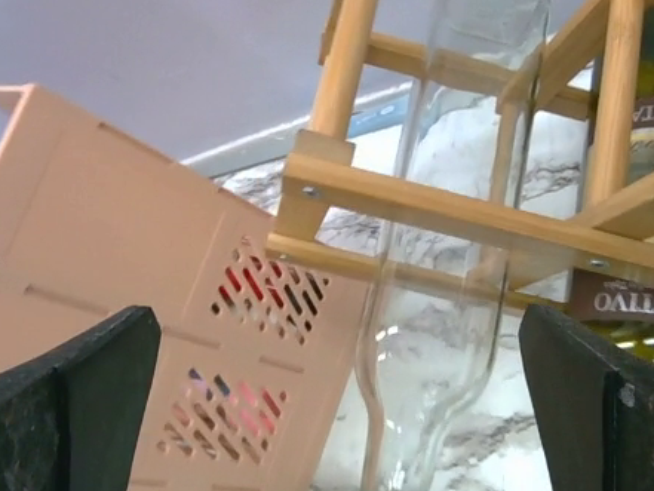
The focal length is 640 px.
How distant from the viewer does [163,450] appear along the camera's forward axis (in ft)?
1.173

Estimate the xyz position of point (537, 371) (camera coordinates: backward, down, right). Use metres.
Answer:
(-0.134, 0.027, 0.045)

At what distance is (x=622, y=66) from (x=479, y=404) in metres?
0.231

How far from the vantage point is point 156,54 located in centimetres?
53.4

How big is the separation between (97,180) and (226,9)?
224 mm

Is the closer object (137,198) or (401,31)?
(137,198)

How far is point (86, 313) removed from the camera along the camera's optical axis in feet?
1.021

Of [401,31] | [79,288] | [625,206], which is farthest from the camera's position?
[401,31]

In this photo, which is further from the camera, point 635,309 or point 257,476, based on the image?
point 257,476

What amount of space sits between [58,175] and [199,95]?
1.027 feet

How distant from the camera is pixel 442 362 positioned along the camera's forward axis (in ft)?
0.829

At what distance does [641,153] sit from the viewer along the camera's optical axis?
0.267 meters

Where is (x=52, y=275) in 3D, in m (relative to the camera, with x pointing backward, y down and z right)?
(-0.296, 0.013, -0.123)

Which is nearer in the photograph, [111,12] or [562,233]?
[562,233]

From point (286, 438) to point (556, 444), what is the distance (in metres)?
0.325

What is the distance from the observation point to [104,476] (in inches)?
4.78

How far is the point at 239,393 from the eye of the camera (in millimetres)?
391

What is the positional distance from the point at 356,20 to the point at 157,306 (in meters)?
0.184

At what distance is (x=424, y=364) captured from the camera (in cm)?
25.3

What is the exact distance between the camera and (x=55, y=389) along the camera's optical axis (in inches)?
4.08

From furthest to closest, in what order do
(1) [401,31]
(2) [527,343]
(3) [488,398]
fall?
(1) [401,31], (3) [488,398], (2) [527,343]

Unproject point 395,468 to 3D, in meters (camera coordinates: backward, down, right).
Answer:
(-0.254, 0.088, 0.027)

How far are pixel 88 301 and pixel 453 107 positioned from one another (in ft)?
0.629
